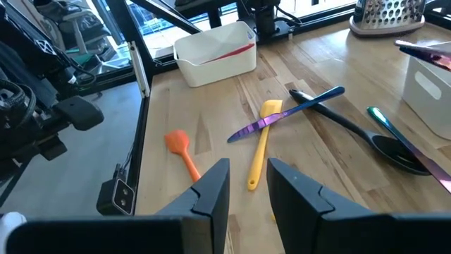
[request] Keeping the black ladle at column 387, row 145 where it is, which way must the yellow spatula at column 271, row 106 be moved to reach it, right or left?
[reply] right
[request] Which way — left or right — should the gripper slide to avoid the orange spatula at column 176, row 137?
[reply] right
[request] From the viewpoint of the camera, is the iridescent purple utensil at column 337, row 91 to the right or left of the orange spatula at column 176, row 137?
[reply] right
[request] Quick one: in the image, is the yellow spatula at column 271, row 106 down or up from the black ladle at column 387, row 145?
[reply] up
